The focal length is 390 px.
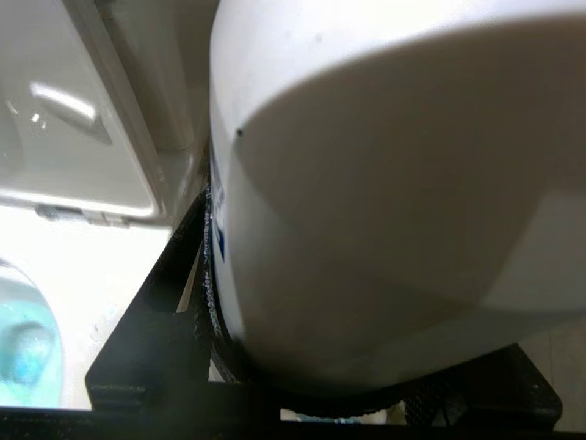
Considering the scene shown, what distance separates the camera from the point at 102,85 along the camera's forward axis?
0.250 m

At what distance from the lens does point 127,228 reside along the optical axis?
16.31 inches

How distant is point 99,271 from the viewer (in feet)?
1.316

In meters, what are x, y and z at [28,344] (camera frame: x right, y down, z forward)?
(-0.368, 0.173, 0.516)

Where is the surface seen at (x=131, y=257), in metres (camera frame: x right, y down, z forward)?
(-0.173, 0.040, 0.409)

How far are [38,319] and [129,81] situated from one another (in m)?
0.392

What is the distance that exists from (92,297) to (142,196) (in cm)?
12.6

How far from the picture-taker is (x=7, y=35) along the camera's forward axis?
0.216m

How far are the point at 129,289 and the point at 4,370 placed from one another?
269mm

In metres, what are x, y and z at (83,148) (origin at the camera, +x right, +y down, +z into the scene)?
(-0.170, -0.058, 0.305)

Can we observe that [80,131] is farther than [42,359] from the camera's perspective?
No

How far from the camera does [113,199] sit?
1.216 ft

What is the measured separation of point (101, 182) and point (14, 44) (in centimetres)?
14.4

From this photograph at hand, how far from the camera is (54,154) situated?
0.313 metres

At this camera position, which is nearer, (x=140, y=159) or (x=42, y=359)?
(x=140, y=159)

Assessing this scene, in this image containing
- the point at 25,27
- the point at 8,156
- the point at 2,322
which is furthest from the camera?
the point at 2,322

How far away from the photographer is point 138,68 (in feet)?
0.918

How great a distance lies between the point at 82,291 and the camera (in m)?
0.393

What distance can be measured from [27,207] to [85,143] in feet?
0.543

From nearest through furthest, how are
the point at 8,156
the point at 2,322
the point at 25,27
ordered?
1. the point at 25,27
2. the point at 8,156
3. the point at 2,322

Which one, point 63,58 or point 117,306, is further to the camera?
point 117,306

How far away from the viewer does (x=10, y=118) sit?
10.81 inches

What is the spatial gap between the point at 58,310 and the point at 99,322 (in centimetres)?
4.5
